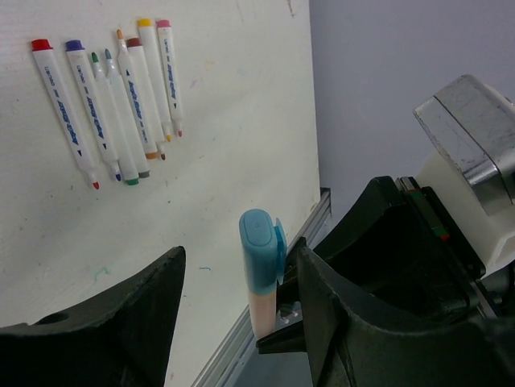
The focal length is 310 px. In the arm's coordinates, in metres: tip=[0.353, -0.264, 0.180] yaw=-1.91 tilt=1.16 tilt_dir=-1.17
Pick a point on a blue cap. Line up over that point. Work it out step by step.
Blue cap: at (263, 241)
Spot straight below the gripper: (245, 247)
Offset right in the picture ≈ -0.007 m, ignoring height (the point only appears right of the landing spot because of the viewpoint)
Offset up in the picture ≈ 0.008 m
Picture right, in the arm's axes = (cos(yaw), sin(yaw)) = (cos(-1.91), sin(-1.91)) = (-0.333, -0.943)
Picture up, in the arm's axes = (-sin(yaw), cos(yaw)) = (0.943, -0.333)
Move = offset right · picture right + offset up · picture up = -0.007 · (-0.333, -0.943) + 0.008 · (0.943, -0.333) = (0.010, 0.004) m
New position = tip + move = (0.353, -0.264) + (0.010, 0.004) = (0.363, -0.260) m
Length of the move = √(0.010² + 0.004²) = 0.011 m
Lined up already (within 0.02 m)? 0.011 < 0.02, so yes
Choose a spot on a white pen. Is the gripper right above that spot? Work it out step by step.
White pen: at (77, 58)
Spot straight below the gripper: (245, 247)
Offset right in the picture ≈ 0.024 m, ignoring height (the point only appears left of the landing spot because of the viewpoint)
Offset up in the picture ≈ 0.109 m
Picture right, in the arm's axes = (cos(yaw), sin(yaw)) = (cos(-1.91), sin(-1.91)) = (-0.333, -0.943)
Picture up, in the arm's axes = (-sin(yaw), cos(yaw)) = (0.943, -0.333)
Move = offset right · picture right + offset up · picture up = 0.024 · (-0.333, -0.943) + 0.109 · (0.943, -0.333) = (0.095, -0.059) m
New position = tip + move = (0.353, -0.264) + (0.095, -0.059) = (0.448, -0.323) m
Length of the move = √(0.095² + (-0.059)²) = 0.112 m
Lined up (within 0.02 m)? 0.112 ≥ 0.02, so no
